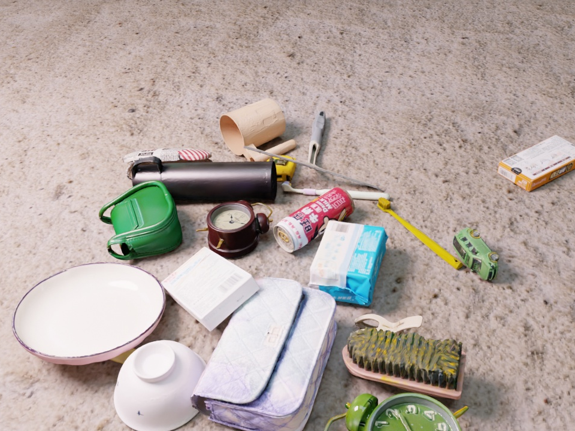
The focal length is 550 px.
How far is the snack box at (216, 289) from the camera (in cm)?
75.2
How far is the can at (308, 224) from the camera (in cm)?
87.8
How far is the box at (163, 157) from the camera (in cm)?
101.1
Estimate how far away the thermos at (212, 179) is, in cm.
94.6
